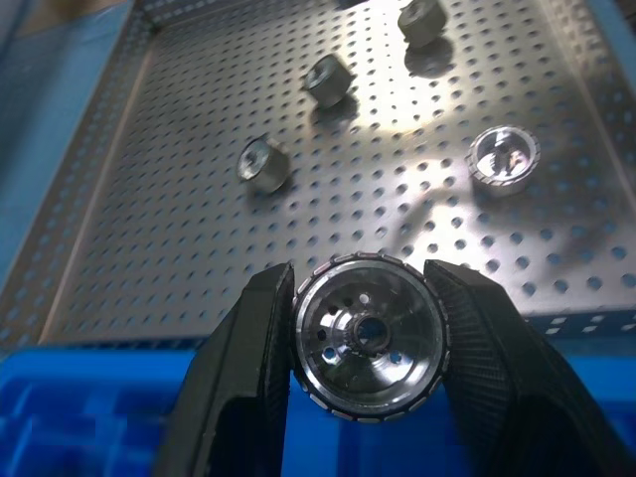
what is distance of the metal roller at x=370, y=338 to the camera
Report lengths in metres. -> Depth: 0.088 metres.
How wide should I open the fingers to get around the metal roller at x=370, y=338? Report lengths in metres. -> roughly 0.034 metres
